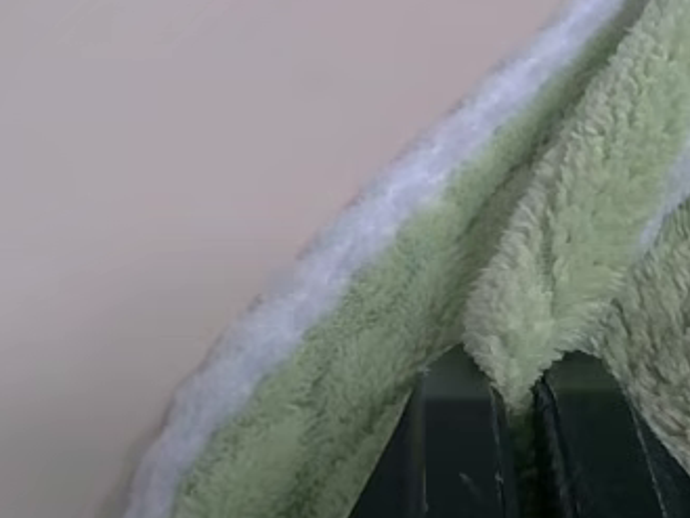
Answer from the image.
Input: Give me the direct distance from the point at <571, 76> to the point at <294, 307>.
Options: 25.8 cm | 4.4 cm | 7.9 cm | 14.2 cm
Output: 4.4 cm
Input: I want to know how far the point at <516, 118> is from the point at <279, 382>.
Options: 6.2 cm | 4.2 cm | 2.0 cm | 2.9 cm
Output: 4.2 cm
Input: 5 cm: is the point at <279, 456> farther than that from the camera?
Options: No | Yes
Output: Yes
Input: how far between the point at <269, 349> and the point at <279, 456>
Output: 1.2 cm.
